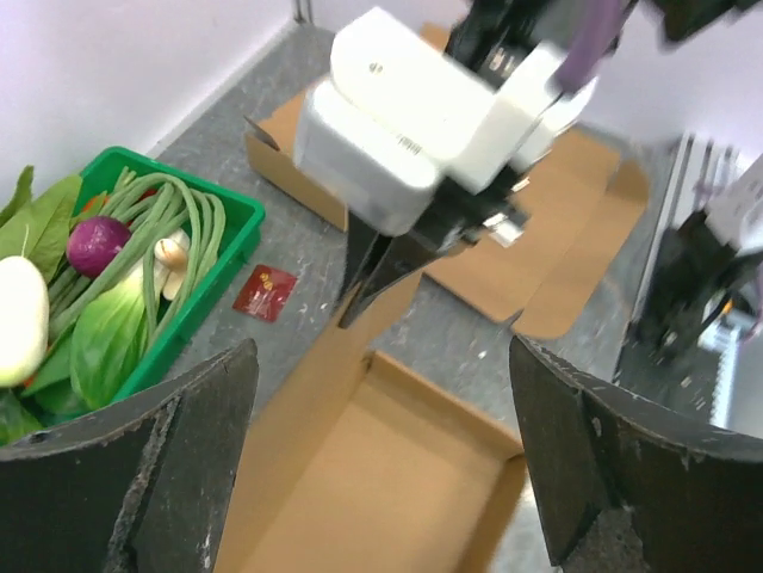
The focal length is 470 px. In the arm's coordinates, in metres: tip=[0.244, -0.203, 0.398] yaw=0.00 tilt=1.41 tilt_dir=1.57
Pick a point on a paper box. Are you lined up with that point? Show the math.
Paper box: pixel (372, 474)
Where the gripper would land, going straight down: (385, 499)
Offset right in the picture ≈ -0.013 m
Offset up in the picture ≈ 0.024 m
Picture right, in the arm's axes = (cos(yaw), sin(yaw)) = (cos(0.00), sin(0.00)) = (1.000, 0.000)
Picture up, in the arm's axes = (-sin(yaw), cos(yaw)) = (0.000, 1.000)
Move = offset right * picture right + offset up * picture up = -0.013 * (1.000, 0.000) + 0.024 * (0.000, 1.000) = (-0.013, 0.024) m
New position = tip + move = (0.244, -0.203) + (-0.013, 0.024) = (0.231, -0.179) m
Distance to move = sqrt((-0.013)^2 + 0.024^2) = 0.027 m
Lined up (within 0.02 m)? 0.027 >= 0.02, so no
